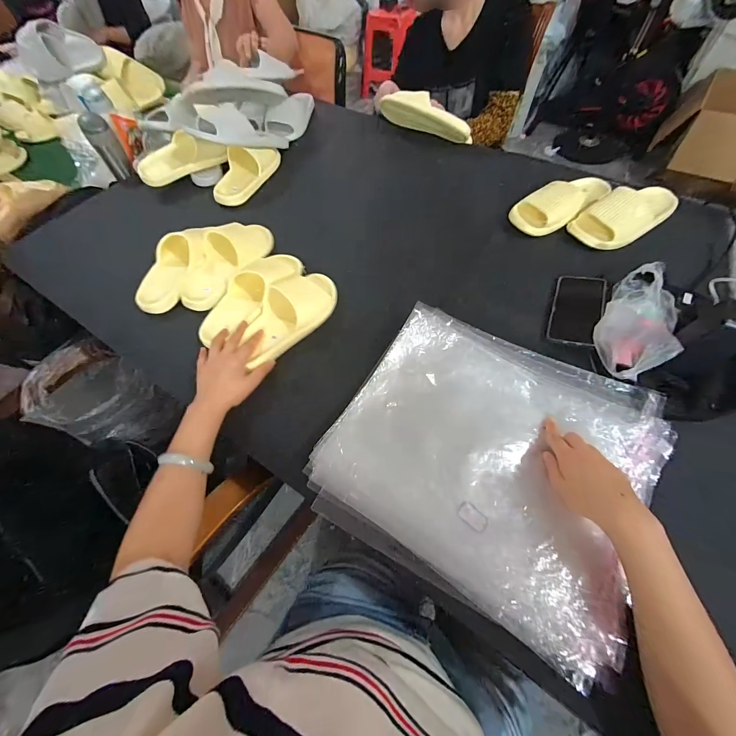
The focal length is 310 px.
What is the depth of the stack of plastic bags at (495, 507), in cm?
43.5
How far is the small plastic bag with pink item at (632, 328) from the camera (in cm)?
48.2
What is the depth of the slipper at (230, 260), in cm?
63.7
